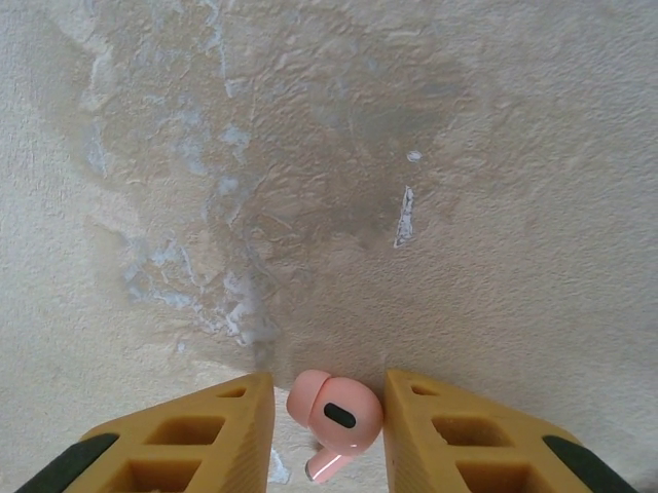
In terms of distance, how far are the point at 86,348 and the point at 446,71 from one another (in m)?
0.112

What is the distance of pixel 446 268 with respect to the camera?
79 millimetres

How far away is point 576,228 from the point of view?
0.071m

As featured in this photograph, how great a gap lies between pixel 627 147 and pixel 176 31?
0.272 ft

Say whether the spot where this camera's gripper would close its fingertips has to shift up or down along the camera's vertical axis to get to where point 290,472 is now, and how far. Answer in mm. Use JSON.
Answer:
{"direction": "down", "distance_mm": 26}

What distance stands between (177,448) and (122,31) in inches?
3.04

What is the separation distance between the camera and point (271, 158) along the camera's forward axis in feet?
0.262

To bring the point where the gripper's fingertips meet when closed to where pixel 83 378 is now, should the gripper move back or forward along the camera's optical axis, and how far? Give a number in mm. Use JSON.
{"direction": "forward", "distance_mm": 20}

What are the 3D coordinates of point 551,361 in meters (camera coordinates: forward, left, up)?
(0.081, -0.045, -0.023)

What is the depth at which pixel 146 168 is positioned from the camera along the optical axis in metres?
0.087

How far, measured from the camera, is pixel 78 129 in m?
0.088

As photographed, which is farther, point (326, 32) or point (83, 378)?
point (83, 378)

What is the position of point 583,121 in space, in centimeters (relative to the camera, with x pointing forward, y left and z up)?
(6.6, -4.2, 2.0)

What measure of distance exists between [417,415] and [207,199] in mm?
60

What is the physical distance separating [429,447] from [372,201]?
43 millimetres

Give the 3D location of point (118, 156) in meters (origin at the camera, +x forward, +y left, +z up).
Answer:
(0.088, 0.047, 0.019)

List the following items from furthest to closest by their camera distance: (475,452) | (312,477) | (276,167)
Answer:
(312,477)
(276,167)
(475,452)

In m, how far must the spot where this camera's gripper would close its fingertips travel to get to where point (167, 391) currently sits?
0.048

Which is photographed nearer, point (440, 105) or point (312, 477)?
point (440, 105)

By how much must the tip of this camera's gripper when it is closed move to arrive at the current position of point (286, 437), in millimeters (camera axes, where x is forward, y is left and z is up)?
(10, 12, -14)

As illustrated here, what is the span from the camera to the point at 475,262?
78 millimetres

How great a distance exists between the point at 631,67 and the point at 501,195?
2.7 cm

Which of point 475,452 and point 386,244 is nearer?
point 475,452

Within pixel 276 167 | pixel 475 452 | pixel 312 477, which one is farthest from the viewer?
pixel 312 477

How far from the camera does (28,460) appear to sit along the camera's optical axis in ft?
0.437

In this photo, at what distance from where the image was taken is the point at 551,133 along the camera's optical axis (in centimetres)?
6.7

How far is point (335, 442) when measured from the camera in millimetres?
86
